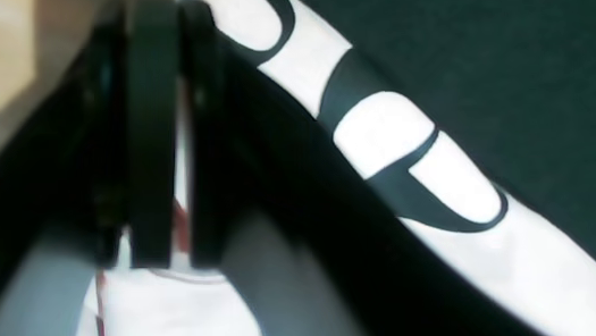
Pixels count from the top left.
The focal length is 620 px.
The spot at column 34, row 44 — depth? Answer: 14.4 cm or so.
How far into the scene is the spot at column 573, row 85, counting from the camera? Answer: Its depth is about 17.2 cm.
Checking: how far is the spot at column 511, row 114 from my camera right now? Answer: The spot at column 511, row 114 sits about 17.4 cm away.
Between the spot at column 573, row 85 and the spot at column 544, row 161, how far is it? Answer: It comes to 2.1 cm.
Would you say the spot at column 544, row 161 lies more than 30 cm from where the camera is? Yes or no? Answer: No
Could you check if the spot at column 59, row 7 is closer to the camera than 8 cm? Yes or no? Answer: No
